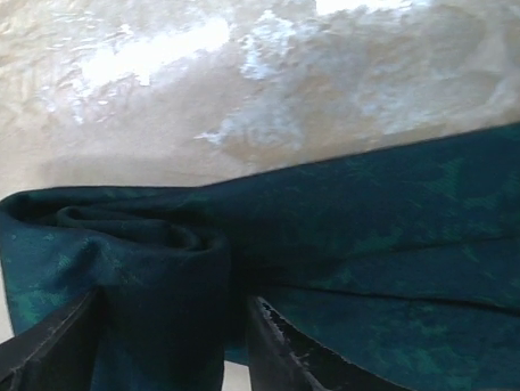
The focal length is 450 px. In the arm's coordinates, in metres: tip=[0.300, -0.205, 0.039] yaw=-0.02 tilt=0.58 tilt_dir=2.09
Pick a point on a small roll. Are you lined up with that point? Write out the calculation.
Small roll: at (166, 296)
Spot straight below the gripper: (171, 304)
Offset right in the image ≈ 0.005 m
Offset up in the image ≈ 0.012 m
Image right, in the arm's axes = (cos(yaw), sin(yaw)) = (cos(-0.02), sin(-0.02)) = (1.000, -0.020)
Image up, in the arm's axes = (-sin(yaw), cos(yaw)) = (0.020, 1.000)
Move = offset right · image right + offset up · image up = 0.005 · (1.000, -0.020) + 0.012 · (0.020, 1.000) = (0.005, 0.012) m
New position = tip + move = (0.300, -0.205) + (0.005, 0.012) = (0.305, -0.193) m
Length of the move = √(0.005² + 0.012²) = 0.013 m
Lined up (within 0.02 m)? 0.013 < 0.02, so yes
